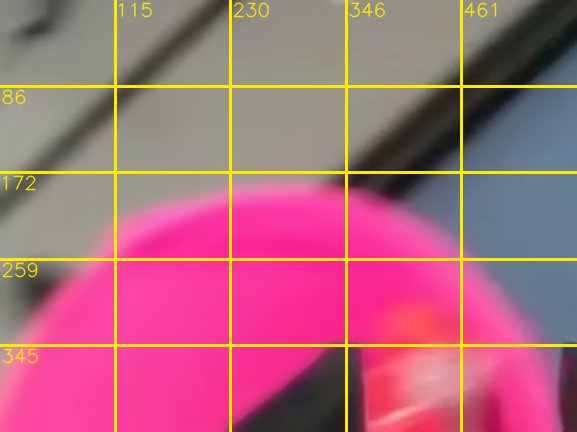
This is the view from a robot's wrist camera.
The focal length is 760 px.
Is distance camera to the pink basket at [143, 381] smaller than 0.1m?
no
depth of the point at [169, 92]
The camera is 1.61m from the point at [169, 92].
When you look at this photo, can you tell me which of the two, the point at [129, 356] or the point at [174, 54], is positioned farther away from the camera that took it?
The point at [174, 54] is further away.
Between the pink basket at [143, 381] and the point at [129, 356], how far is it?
About 0.01m, straight-line.
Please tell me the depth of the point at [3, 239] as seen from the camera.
Somewhere near 1.66m.
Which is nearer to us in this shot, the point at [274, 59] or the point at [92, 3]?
The point at [274, 59] is closer.
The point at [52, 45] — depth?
Looks like 1.84m.
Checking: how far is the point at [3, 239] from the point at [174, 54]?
~0.52m
